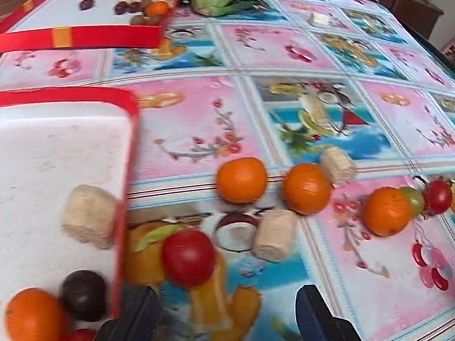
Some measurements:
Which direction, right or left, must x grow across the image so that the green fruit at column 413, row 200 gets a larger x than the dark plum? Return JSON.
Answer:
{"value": "right"}
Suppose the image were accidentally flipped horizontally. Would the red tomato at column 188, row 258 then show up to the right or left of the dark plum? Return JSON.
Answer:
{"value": "left"}
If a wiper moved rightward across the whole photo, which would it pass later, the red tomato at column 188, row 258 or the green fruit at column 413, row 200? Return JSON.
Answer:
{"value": "the green fruit"}
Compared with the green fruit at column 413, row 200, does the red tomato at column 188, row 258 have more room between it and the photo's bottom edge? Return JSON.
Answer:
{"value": "no"}
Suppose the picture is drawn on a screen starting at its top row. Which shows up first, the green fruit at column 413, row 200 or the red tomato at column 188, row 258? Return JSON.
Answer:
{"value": "the green fruit"}
